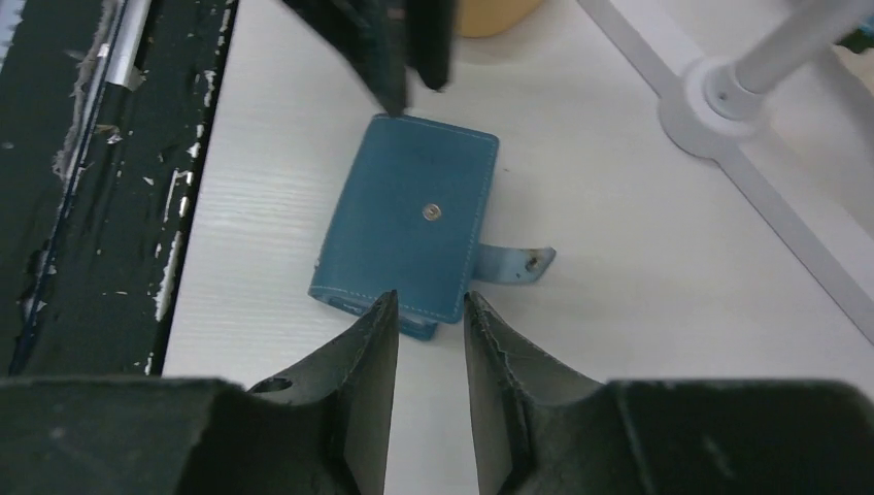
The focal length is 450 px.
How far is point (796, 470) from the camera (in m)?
0.029
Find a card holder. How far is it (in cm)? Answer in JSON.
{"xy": [407, 232], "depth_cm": 22.6}
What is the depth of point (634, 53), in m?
0.286
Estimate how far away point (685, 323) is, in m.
0.250
